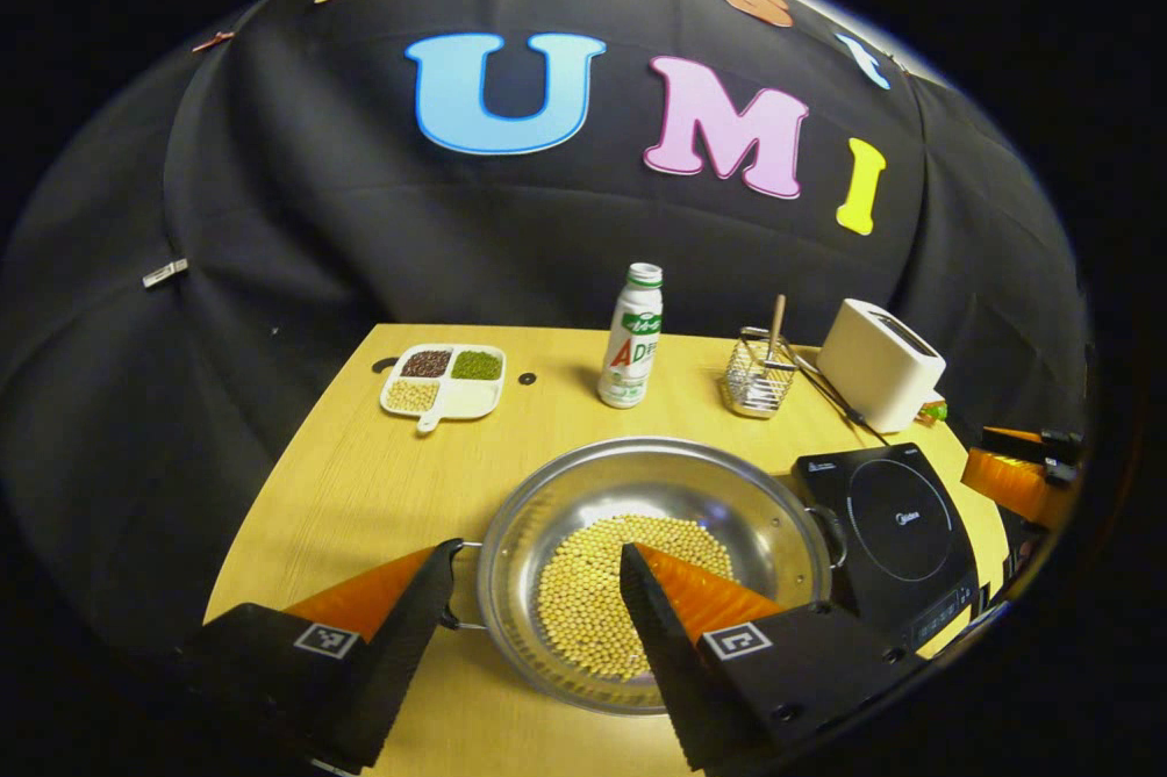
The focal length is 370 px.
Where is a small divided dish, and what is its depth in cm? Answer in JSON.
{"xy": [430, 395], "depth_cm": 46.6}
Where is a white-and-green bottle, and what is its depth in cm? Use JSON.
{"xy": [637, 308], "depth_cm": 40.2}
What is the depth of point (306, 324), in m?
0.64
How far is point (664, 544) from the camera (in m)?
0.31
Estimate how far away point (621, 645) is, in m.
0.22
